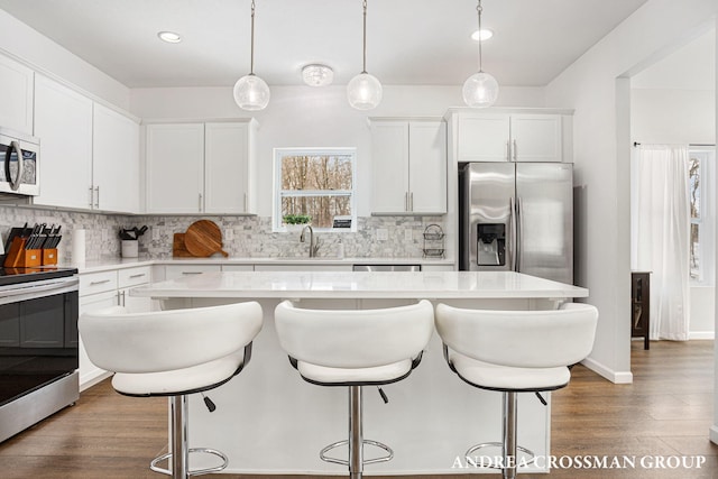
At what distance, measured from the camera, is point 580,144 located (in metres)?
4.01

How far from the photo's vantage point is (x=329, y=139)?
4645 mm

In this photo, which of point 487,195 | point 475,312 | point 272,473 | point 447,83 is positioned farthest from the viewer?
point 447,83

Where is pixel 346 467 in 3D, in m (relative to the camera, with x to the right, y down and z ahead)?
(-0.06, 1.12, 2.15)

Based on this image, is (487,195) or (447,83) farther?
(447,83)

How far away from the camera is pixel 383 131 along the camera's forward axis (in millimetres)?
4281

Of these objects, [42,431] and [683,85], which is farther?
[683,85]

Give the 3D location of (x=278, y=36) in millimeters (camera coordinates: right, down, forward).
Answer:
(-636, -1611, 3469)

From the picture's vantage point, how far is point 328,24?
3.27 metres

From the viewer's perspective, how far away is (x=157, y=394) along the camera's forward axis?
144cm

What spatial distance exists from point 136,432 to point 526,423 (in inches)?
85.1

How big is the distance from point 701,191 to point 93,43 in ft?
20.5

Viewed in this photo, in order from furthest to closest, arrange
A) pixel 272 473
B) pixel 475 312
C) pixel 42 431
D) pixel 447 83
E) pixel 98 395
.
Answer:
pixel 447 83
pixel 98 395
pixel 42 431
pixel 272 473
pixel 475 312

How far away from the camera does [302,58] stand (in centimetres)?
391

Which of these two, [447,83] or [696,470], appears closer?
[696,470]

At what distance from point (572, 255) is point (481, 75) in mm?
2153

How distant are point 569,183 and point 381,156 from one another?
1.72 metres

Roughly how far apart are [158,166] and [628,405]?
14.6ft

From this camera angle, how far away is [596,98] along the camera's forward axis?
3734 millimetres

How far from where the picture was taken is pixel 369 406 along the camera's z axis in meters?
2.11

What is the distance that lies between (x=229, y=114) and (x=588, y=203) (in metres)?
3.63

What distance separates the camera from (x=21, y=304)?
2467 millimetres

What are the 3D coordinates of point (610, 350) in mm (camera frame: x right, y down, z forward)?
(2018, 890, 3504)
